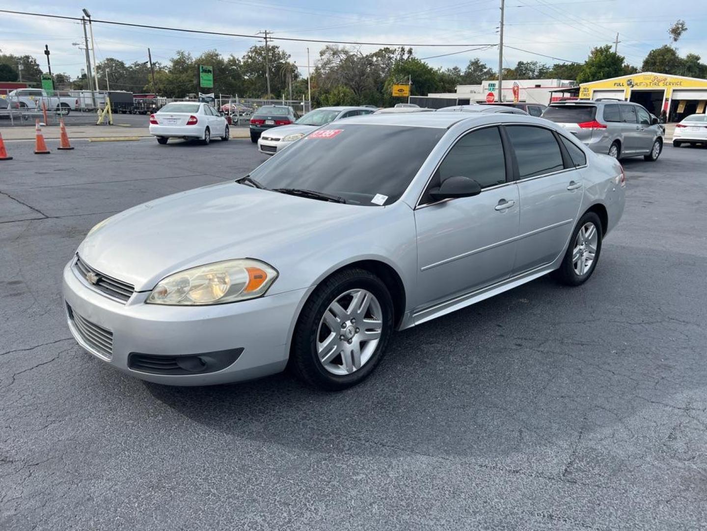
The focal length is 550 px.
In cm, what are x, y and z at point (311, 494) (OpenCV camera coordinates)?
(-19, 102, 246)

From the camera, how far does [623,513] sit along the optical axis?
2.36 meters

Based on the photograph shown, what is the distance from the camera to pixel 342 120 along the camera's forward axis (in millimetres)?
4711

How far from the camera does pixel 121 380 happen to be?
3.36 meters

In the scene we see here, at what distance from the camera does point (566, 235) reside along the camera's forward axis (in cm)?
484

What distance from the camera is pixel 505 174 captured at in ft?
13.9

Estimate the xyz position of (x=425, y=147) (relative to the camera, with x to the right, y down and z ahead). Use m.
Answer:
(0.51, -0.82, 3.86)

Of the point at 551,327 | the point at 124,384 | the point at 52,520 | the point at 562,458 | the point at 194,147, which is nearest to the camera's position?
the point at 52,520

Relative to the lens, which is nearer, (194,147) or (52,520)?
(52,520)

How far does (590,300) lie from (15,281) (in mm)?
5255

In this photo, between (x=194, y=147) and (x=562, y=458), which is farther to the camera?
(x=194, y=147)

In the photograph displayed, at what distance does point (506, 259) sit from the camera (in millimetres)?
4207

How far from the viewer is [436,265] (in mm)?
3631

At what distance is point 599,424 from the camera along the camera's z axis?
3020mm

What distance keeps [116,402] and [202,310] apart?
0.90m

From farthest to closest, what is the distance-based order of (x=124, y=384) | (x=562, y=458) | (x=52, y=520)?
(x=124, y=384) → (x=562, y=458) → (x=52, y=520)

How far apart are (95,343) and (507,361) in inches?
101

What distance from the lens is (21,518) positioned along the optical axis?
2.28 meters

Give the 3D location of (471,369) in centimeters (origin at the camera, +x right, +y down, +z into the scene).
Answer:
(77, 68, 360)

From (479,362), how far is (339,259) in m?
1.31

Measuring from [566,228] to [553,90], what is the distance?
46.9m

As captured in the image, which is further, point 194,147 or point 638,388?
point 194,147

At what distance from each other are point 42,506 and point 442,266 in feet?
8.35
